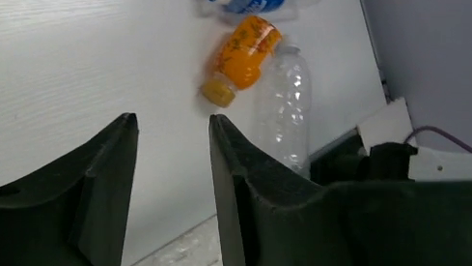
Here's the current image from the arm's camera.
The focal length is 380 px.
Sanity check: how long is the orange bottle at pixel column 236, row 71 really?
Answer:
Measured along its longest side, the orange bottle at pixel column 236, row 71 is about 12.1 cm.
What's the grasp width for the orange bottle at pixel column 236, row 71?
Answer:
A gripper closing on the orange bottle at pixel column 236, row 71 needs an opening of about 5.9 cm.
